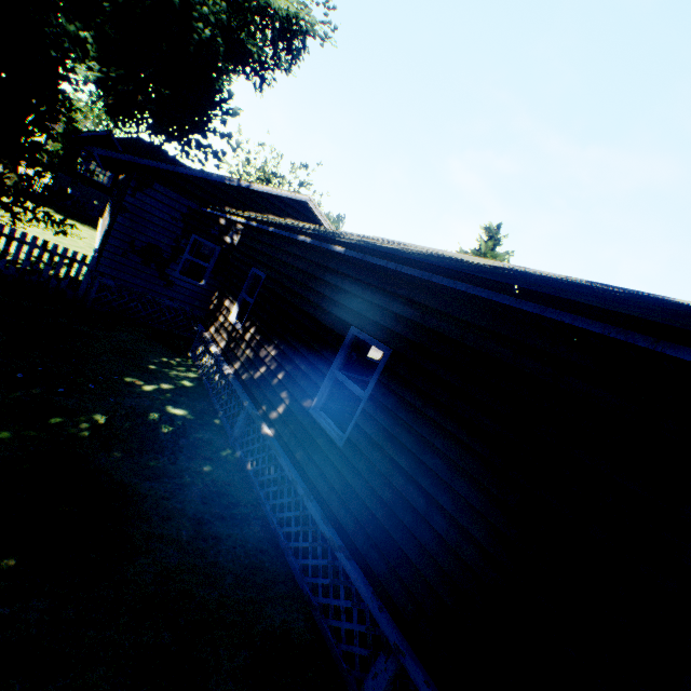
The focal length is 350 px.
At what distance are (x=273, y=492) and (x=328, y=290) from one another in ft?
13.1

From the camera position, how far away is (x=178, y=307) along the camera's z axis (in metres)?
12.4

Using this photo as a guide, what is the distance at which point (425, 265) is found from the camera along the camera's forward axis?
301 cm

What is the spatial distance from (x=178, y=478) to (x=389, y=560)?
3.77 metres

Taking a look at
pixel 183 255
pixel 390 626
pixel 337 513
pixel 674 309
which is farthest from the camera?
pixel 183 255

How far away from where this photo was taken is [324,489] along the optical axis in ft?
16.4

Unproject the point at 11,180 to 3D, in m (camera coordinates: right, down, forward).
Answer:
(-23.18, -11.42, 23.97)

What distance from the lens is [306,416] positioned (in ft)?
19.0

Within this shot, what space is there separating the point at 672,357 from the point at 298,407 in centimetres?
504

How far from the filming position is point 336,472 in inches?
194

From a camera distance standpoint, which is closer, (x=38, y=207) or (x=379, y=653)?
(x=379, y=653)

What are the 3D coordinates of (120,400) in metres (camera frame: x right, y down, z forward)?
(-4.62, 1.12, 7.10)

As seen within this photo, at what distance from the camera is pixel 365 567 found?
4117mm

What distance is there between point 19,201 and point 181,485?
18.1 ft

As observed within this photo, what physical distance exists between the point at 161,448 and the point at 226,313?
183 inches

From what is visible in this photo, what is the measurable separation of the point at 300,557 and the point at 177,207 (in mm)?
10981

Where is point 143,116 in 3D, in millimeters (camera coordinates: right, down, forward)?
(-16049, -18189, 27391)

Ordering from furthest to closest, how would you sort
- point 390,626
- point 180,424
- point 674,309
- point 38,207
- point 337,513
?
point 180,424 → point 38,207 → point 337,513 → point 390,626 → point 674,309

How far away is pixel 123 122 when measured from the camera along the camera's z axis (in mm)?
26516

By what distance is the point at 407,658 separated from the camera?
3.35 meters

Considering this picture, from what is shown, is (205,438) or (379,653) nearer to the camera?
(379,653)

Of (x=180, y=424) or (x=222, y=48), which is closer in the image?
(x=180, y=424)

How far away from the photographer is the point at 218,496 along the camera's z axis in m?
5.83
